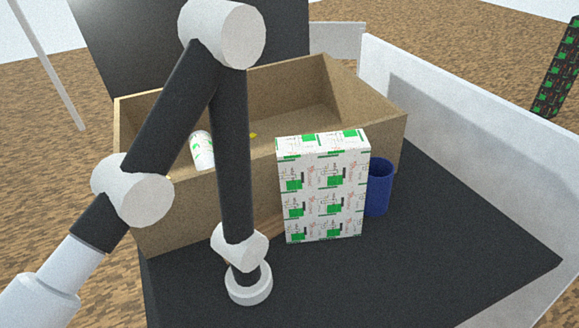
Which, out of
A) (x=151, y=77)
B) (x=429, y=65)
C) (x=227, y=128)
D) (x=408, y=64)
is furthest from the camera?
(x=151, y=77)

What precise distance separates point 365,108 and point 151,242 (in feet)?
1.919

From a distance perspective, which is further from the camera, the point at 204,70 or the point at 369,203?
the point at 369,203

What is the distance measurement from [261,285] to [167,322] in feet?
0.568

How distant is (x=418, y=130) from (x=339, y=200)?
54.5cm

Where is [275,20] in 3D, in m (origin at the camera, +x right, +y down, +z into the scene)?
(-0.050, -0.516, 1.205)

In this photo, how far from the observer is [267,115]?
3.449 ft

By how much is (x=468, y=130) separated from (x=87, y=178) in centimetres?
239.2

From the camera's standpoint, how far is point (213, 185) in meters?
0.631

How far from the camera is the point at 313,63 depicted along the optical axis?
3.288ft

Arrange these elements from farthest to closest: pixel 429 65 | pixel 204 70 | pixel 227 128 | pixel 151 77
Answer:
pixel 151 77
pixel 429 65
pixel 227 128
pixel 204 70

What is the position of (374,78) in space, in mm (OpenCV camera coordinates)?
(293, -295, 1152)

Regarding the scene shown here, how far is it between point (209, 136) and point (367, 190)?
461 millimetres

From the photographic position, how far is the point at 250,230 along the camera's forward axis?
0.504m

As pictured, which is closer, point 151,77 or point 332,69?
point 332,69

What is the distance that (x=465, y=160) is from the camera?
35.30 inches

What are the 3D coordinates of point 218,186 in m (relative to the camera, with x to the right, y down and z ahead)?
(-0.097, 0.031, 0.457)

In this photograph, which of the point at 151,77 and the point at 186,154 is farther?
the point at 151,77

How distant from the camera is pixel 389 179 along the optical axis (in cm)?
66.2

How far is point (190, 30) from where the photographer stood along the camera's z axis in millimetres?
342

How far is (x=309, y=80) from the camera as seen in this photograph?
103.3 centimetres

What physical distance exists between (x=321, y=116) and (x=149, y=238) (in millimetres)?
615

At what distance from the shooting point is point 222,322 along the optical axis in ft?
1.865
